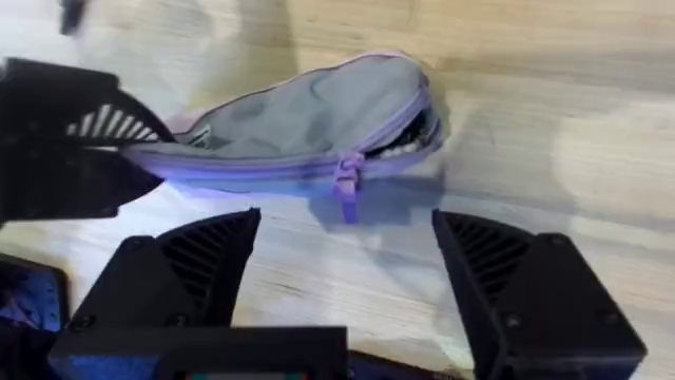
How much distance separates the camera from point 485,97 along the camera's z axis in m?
0.268

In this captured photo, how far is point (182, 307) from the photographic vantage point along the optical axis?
113 millimetres

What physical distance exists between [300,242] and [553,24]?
0.243 m

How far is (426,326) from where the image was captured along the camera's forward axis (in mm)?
317

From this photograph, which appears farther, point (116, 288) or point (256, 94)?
point (256, 94)

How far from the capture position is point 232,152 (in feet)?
0.797

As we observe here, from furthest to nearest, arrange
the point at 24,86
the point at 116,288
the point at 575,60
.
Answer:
the point at 575,60
the point at 24,86
the point at 116,288

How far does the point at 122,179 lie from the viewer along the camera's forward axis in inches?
9.40

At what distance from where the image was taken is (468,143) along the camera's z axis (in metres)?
0.277

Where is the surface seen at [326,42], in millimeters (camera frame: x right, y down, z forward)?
(-12, -105, 285)

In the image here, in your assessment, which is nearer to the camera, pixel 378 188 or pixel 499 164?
pixel 499 164

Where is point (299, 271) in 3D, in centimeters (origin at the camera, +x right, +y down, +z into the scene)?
(-3.7, 7.6, 33.3)

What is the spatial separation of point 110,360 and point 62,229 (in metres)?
0.364

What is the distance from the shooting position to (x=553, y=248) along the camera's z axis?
133mm

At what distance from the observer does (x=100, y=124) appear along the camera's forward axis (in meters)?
0.233

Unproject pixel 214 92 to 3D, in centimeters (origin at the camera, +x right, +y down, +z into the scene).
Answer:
(-10.4, -7.5, 31.4)

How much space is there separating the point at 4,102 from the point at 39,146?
0.025 m

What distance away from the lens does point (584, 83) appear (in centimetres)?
25.2

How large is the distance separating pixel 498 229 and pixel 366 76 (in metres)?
0.128

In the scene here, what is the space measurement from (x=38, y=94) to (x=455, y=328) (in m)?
0.321

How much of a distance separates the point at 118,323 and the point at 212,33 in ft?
0.839

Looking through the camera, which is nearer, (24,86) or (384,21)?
(24,86)

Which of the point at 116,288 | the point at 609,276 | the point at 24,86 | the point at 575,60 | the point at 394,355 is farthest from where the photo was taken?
the point at 394,355
